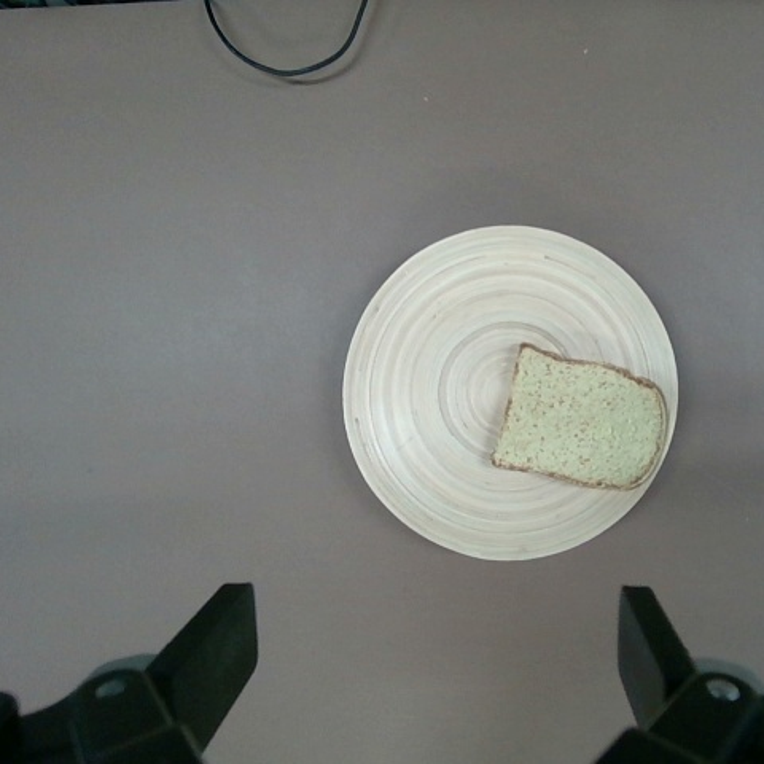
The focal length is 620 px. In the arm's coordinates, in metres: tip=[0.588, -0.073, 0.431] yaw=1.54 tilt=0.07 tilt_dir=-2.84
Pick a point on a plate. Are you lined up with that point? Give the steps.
Plate: at (441, 333)
Going straight down, the gripper lands at: (476, 444)
Error right in the image: about -0.031 m
Error up in the image: about 0.105 m
Image right, in the arm's axes = (cos(yaw), sin(yaw)) = (cos(1.54), sin(1.54)) = (0.031, 1.000)
Image up, in the arm's axes = (-sin(yaw), cos(yaw)) = (-1.000, 0.031)
Move = error right * image right + error up * image up = -0.031 * (0.031, 1.000) + 0.105 * (-1.000, 0.031) = (-0.106, -0.028) m
Goal = tip + move = (0.588, -0.073) + (-0.106, -0.028) = (0.482, -0.101) m
Length of the move = sqrt((-0.106)^2 + (-0.028)^2) = 0.110 m
Lined up (within 0.02 m)? 0.110 >= 0.02, so no
